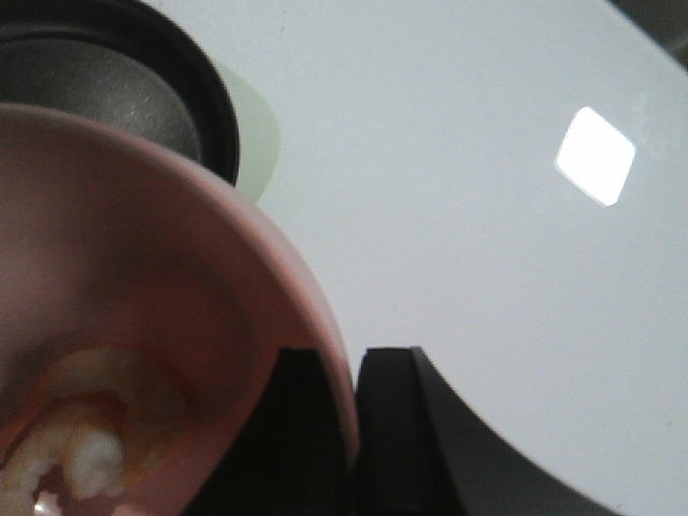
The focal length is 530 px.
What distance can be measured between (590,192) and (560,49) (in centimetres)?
13.9

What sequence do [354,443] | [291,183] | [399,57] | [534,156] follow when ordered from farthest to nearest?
[534,156], [399,57], [291,183], [354,443]

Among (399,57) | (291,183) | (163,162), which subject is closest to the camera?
(163,162)

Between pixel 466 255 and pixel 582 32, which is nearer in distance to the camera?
pixel 466 255

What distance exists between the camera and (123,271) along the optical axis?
6.23 inches

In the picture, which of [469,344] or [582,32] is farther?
[582,32]

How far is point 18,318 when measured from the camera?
15.8cm

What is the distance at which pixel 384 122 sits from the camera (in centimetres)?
41.2

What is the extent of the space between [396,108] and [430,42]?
0.074m

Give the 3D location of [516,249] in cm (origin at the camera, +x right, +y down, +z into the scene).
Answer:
(14.3, 0.4, 43.2)

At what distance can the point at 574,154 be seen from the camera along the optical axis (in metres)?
0.478

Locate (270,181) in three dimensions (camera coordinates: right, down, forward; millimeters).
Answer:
(-49, -45, 367)

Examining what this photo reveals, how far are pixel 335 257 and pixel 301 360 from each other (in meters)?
0.266

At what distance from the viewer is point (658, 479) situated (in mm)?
433

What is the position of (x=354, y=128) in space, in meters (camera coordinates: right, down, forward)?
(0.010, -0.089, 0.401)

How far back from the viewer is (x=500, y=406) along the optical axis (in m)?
0.395

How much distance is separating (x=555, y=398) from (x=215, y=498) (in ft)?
1.306

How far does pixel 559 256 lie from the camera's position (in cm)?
44.6

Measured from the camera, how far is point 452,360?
15.32 inches

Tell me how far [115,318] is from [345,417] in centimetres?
10.4

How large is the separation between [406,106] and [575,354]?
0.241 metres

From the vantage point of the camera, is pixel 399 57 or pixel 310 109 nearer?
pixel 310 109

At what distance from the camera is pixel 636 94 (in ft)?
1.722
